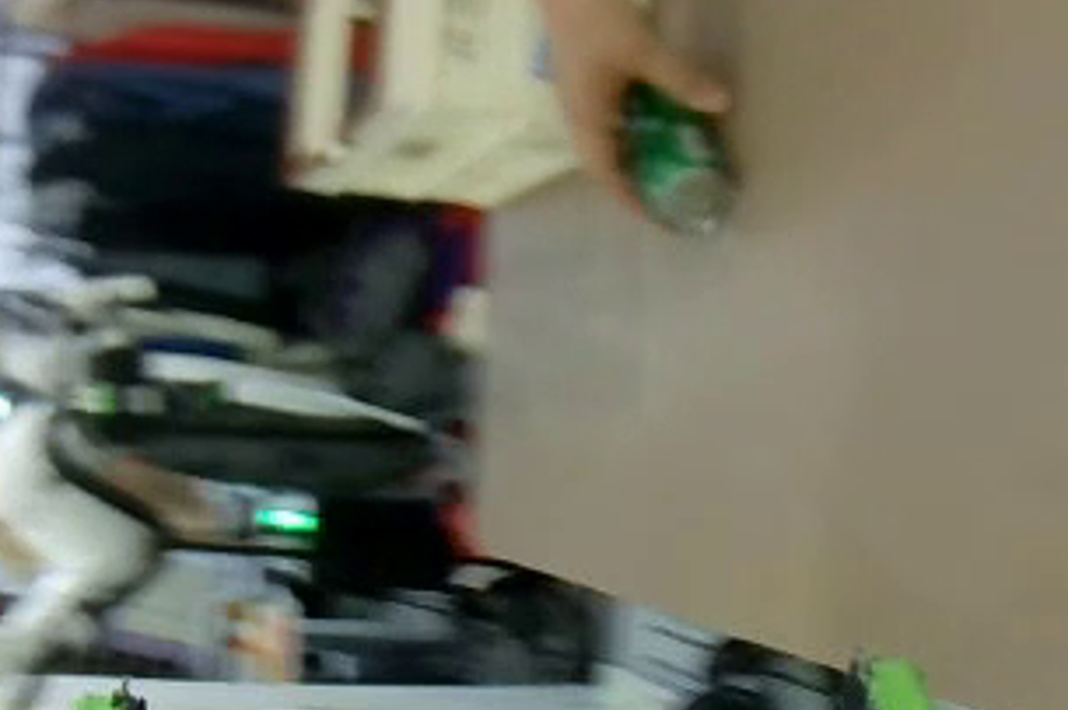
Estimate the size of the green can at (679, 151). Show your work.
Real span ≈ 7.8 cm
Edges: (679, 103), (679, 229)
Span in pixels = 229 - 103 = 126 px
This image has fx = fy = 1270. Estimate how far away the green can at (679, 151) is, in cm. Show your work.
Distance = focal length · real span / span in pixels = 1270 · 7.8 / 126 = 78.6 cm
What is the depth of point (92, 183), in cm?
205.6
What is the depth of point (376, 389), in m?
2.006
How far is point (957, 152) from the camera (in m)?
0.540
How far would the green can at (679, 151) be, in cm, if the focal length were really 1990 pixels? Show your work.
Distance = focal length · real span / span in pixels = 1990 · 7.8 / 126 = 123.2 cm
